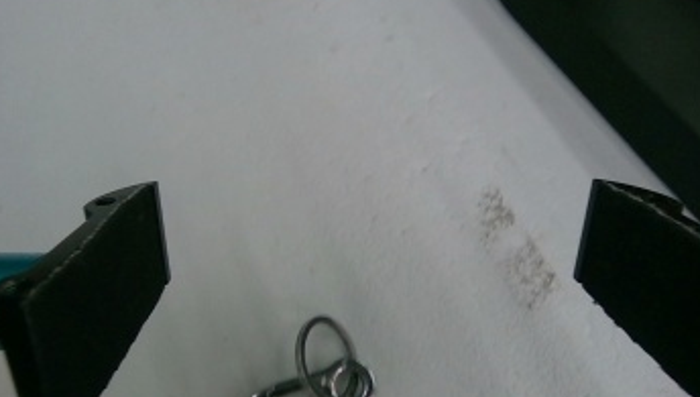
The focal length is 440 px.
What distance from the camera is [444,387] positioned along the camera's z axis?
0.165 m

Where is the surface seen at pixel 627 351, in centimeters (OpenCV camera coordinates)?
(10.9, 6.0, 18.3)

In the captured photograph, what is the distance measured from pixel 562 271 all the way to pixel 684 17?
211 mm

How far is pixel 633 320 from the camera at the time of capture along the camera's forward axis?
0.087 metres

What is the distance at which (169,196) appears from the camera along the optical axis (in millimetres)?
179

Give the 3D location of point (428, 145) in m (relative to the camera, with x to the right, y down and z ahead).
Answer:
(0.037, -0.025, 0.211)

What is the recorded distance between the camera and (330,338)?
16.6 centimetres

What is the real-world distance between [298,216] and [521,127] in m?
0.123

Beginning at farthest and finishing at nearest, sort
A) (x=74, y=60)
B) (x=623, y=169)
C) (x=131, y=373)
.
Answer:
(x=623, y=169) → (x=74, y=60) → (x=131, y=373)

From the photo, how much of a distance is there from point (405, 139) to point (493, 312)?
0.277 ft

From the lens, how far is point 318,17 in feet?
0.769

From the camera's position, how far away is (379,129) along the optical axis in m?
0.210

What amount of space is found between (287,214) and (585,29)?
0.176m

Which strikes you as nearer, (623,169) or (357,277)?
(357,277)

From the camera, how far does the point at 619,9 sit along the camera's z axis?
28.0 centimetres

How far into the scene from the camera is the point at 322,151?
0.655 ft

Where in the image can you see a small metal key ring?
[324, 369]
